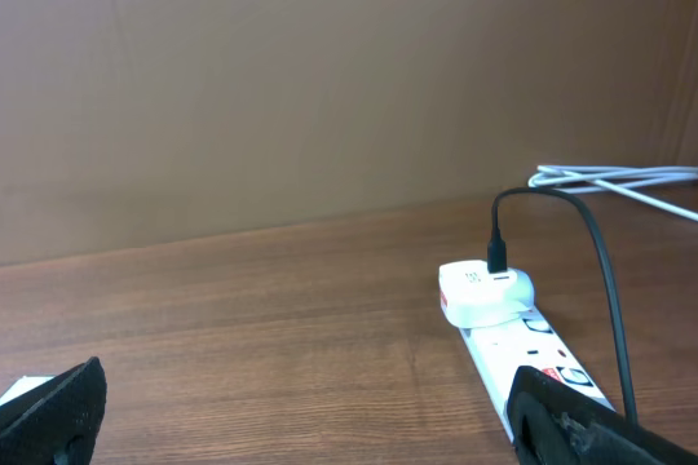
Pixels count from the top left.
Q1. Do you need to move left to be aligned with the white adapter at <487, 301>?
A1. No

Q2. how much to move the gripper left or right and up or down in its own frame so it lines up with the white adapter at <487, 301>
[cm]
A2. Right 13.7 cm, down 11.2 cm

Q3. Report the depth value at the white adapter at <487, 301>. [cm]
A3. 32.1 cm

